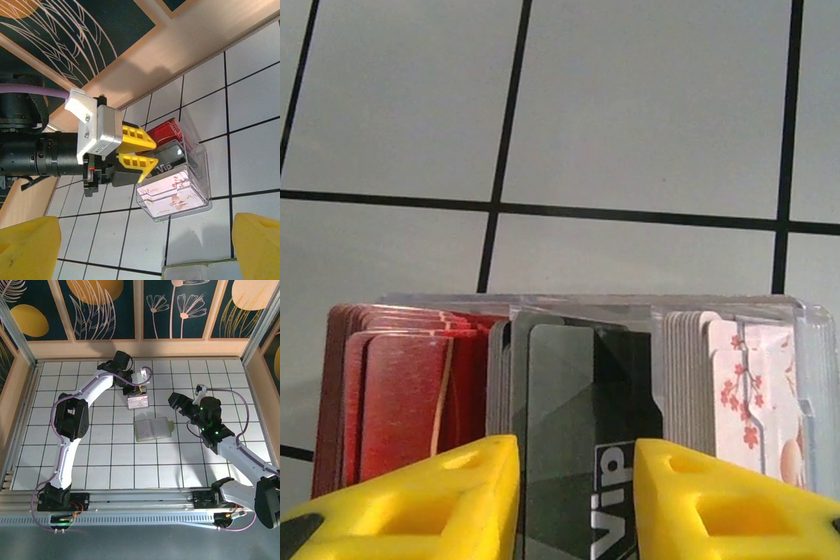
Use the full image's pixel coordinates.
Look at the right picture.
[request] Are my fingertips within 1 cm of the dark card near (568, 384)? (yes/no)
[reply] no
